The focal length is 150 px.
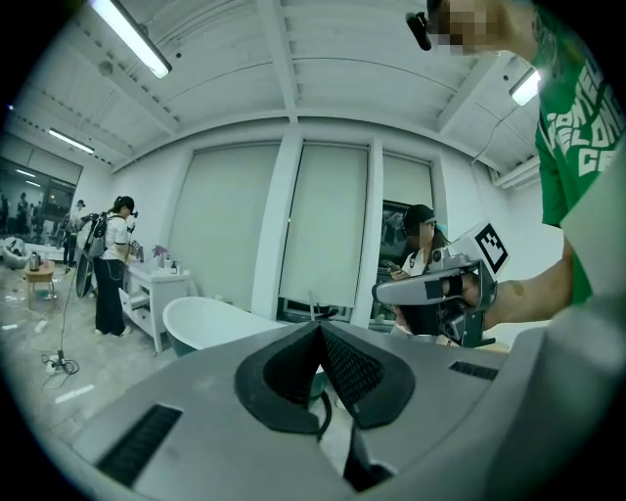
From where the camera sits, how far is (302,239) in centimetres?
150.7

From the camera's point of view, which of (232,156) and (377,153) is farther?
(232,156)

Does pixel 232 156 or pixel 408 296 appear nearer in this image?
pixel 408 296

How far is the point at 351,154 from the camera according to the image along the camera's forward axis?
60.86 inches

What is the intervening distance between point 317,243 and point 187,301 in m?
1.296

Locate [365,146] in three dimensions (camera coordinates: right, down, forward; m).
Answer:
(0.593, -1.243, 1.503)

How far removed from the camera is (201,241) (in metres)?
1.568

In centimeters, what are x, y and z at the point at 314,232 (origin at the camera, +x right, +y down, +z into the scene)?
(-1.1, -18.4, 150.5)

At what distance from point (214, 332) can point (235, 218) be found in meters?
1.194

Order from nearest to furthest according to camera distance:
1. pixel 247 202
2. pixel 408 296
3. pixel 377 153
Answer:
pixel 408 296, pixel 377 153, pixel 247 202

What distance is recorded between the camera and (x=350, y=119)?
1.363 m

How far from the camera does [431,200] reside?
144.9 centimetres

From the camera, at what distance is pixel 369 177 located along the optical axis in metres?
1.466

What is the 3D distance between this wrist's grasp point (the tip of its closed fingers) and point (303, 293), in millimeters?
1415

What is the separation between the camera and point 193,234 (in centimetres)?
158.3

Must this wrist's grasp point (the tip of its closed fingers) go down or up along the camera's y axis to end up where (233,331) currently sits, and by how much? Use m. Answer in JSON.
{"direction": "down", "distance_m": 0.646}

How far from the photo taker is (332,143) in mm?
1539

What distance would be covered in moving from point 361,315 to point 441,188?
1637mm

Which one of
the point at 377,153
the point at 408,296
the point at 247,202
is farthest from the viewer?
the point at 247,202

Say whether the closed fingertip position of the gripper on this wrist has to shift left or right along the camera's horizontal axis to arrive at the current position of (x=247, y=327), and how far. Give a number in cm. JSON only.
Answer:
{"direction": "left", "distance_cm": 60.0}

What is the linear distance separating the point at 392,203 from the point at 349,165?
644 millimetres

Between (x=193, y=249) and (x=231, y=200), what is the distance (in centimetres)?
80.1

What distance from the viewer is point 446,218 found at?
1228 millimetres

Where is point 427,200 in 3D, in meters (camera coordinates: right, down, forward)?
(1.328, -0.594, 1.454)

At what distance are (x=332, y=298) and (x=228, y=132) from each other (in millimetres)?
2443

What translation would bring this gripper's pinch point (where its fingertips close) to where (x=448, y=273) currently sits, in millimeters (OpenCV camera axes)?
(141, -27, 22)

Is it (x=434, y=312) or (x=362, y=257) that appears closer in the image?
(x=434, y=312)
